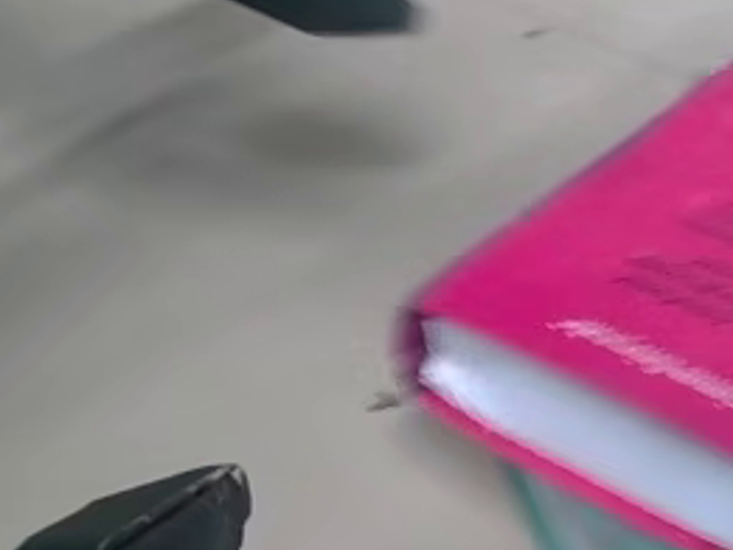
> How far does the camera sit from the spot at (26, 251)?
The depth is 31.4 cm.
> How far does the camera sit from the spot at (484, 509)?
The depth is 23.4 cm.
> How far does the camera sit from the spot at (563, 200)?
The depth is 25.2 cm.
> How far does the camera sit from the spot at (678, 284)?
The depth is 22.7 cm.
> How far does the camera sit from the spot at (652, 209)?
The depth is 24.8 cm.
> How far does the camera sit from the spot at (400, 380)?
The depth is 26.6 cm.
